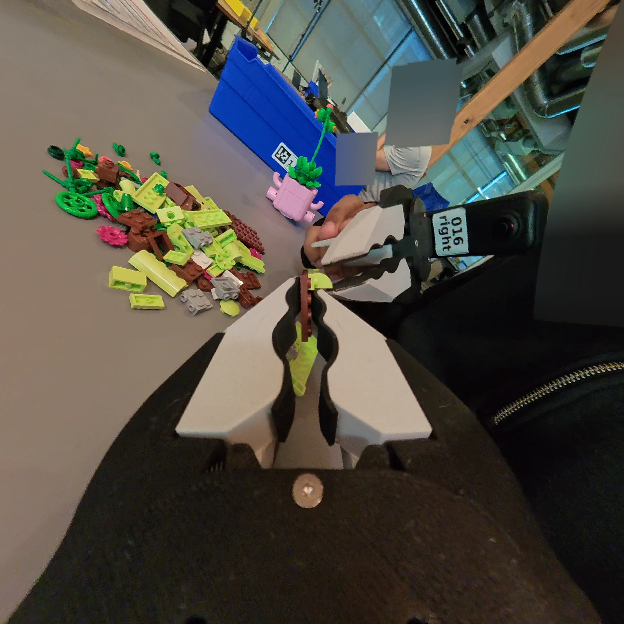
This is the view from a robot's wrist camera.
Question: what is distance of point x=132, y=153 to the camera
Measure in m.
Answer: Approx. 0.22 m

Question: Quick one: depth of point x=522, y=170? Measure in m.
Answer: Approx. 4.18 m

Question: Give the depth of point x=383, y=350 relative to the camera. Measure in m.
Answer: Approx. 0.09 m

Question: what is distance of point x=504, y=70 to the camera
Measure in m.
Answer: Approx. 2.10 m

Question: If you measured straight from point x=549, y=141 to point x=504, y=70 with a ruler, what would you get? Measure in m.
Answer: Approx. 1.70 m

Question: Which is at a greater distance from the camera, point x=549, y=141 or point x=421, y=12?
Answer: Point x=421, y=12

